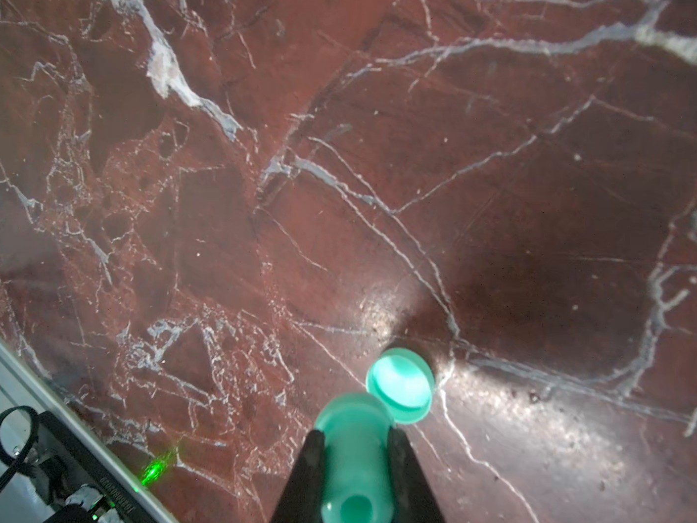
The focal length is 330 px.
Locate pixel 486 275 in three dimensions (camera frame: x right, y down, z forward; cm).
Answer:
(4.9, 0.4, 11.7)

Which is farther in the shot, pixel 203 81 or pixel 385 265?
pixel 203 81

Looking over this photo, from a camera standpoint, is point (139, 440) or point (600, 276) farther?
point (139, 440)

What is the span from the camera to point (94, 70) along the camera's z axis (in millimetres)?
187

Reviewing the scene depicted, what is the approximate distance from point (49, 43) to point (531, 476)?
32.5 centimetres

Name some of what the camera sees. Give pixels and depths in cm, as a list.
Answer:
- green stamp [352,482]: 7.9 cm

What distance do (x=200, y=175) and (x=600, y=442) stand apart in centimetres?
19.3

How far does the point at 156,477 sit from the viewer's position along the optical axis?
0.752ft

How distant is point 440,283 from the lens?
0.408 ft

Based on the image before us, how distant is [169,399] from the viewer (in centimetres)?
20.8

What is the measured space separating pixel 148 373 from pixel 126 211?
9.5 cm

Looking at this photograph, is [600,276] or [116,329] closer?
[600,276]

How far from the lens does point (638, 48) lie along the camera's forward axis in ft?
0.293

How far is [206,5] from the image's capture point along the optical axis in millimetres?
148

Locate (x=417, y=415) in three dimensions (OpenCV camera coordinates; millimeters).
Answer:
(27, 57, 132)

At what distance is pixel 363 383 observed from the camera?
14.6cm

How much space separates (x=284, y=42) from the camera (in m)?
0.135
